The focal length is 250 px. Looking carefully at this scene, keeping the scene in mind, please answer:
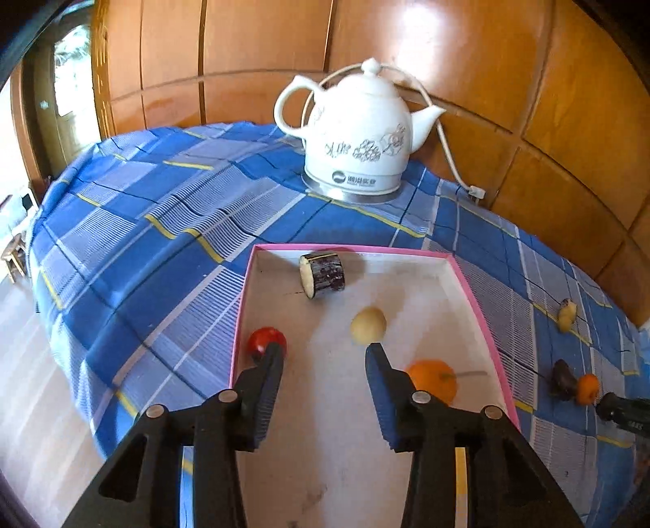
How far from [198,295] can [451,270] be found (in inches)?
9.28

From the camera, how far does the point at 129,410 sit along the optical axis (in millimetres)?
123

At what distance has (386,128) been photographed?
25.2 centimetres

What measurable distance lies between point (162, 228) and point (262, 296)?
0.541 ft

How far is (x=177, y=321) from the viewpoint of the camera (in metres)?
0.181

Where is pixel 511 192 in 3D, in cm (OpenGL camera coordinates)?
(37.4, 18.0, -36.7)

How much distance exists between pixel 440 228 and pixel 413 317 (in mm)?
165

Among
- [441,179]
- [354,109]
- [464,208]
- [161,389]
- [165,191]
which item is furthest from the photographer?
[441,179]

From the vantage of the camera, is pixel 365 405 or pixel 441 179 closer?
pixel 365 405

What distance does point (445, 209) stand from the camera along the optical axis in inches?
13.70

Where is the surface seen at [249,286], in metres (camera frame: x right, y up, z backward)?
(-0.056, -0.003, -0.183)

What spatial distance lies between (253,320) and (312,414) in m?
0.080

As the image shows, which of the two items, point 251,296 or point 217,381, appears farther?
point 251,296

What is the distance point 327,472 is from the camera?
0.399ft

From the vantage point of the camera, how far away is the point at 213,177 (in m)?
0.308

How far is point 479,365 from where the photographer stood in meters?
0.168

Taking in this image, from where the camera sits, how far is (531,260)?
311 millimetres

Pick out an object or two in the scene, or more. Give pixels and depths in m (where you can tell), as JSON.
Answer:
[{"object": "red fruit", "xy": [266, 340]}, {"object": "white ceramic kettle", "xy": [358, 137], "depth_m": 0.259}, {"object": "pale round fruit", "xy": [367, 325], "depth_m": 0.180}, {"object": "pink-rimmed white box", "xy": [433, 304], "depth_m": 0.216}, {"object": "orange", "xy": [432, 379], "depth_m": 0.135}]
